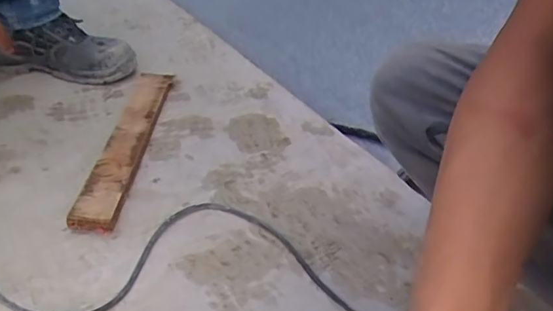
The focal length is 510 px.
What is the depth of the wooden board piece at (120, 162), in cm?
79.2
